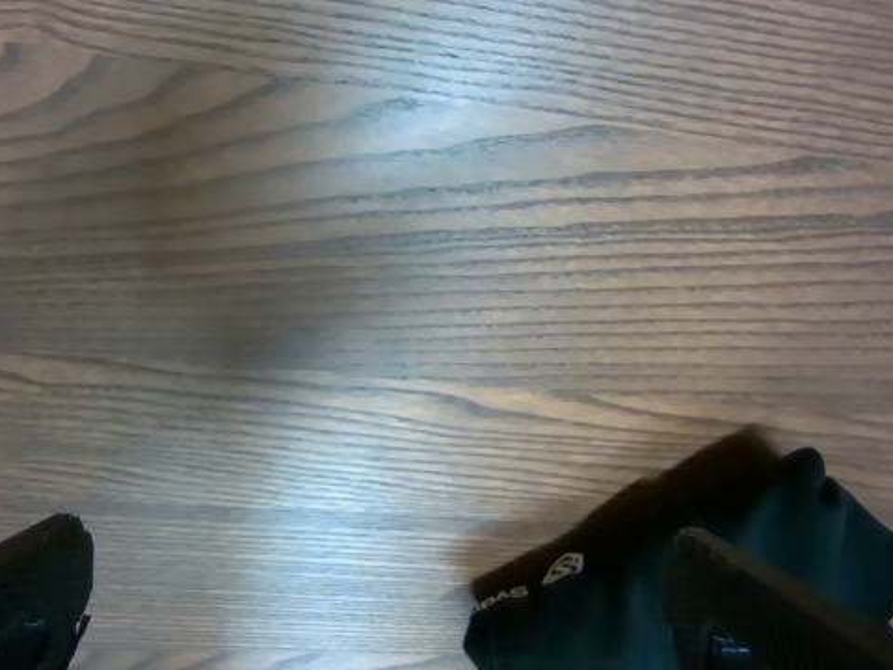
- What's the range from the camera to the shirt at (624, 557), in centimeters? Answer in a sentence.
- Its depth is about 30.0 cm.
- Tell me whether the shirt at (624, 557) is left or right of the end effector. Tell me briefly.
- The shirt at (624, 557)? right.
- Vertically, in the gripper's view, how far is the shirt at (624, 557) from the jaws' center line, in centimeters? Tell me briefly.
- Roughly 15.9 cm down.
